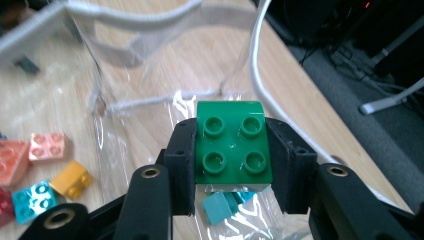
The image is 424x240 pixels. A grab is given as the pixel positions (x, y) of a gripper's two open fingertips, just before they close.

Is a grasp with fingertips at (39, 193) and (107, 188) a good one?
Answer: No

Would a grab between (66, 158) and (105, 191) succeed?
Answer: Yes

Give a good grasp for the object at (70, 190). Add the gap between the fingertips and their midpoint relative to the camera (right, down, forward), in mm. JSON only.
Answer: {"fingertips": [[39, 197], [107, 171]], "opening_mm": 67, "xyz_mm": [-151, 71, 241]}

